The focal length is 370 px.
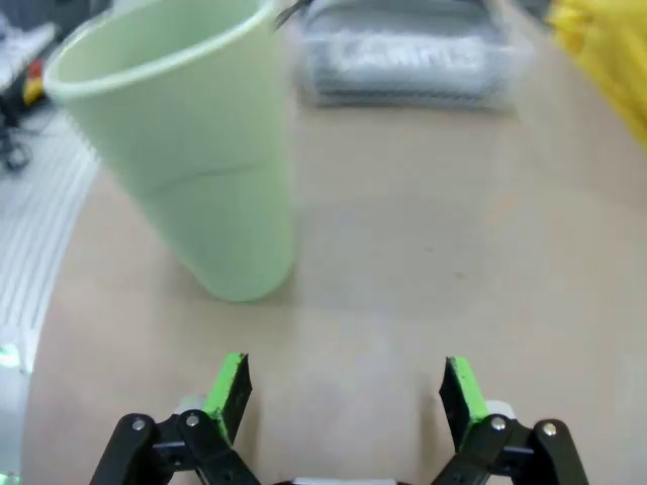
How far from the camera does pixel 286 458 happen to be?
167 millimetres

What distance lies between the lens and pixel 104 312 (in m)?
0.211

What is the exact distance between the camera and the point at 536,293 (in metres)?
0.214

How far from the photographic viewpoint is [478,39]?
0.292 metres

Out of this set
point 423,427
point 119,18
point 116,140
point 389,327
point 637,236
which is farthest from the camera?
point 637,236

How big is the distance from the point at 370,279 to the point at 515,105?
0.261m

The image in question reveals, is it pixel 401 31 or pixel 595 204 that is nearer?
pixel 595 204

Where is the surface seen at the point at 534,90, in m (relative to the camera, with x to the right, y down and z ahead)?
(0.243, -0.184, 0.348)

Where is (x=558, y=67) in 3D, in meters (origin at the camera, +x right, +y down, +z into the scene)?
(0.323, -0.252, 0.389)

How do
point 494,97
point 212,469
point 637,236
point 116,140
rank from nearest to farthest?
1. point 212,469
2. point 116,140
3. point 637,236
4. point 494,97

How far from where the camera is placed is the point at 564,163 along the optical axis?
0.927 feet

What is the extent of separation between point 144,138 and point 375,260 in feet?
0.539

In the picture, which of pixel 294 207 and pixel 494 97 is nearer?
pixel 294 207

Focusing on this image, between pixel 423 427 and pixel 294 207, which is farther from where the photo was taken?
pixel 294 207

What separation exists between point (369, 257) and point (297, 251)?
0.046 m

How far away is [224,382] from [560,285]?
22.2cm

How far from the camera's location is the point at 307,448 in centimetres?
17.0

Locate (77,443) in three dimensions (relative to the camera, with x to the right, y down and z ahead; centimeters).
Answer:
(-14.8, 11.6, 16.2)

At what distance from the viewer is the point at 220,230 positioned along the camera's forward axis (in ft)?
0.485

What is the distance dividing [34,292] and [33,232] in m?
0.113

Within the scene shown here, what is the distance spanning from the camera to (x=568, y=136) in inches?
11.96

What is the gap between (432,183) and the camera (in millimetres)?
267

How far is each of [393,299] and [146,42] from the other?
0.191 meters
